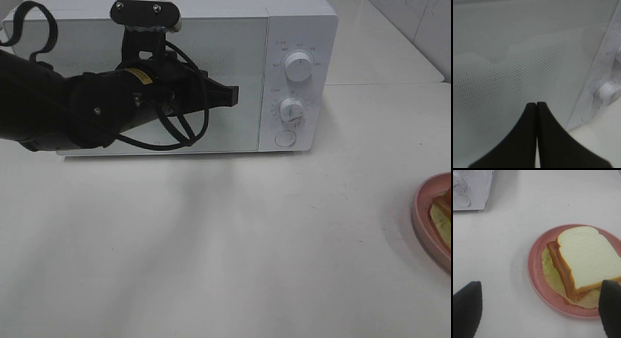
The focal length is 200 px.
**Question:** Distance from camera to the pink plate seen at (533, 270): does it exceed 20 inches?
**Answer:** no

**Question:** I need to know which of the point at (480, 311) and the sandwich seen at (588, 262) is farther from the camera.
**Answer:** the sandwich seen at (588, 262)

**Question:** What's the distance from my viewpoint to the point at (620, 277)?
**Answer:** 13.7 inches

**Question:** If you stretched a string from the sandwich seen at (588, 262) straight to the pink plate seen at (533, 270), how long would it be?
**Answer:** 4.2 inches

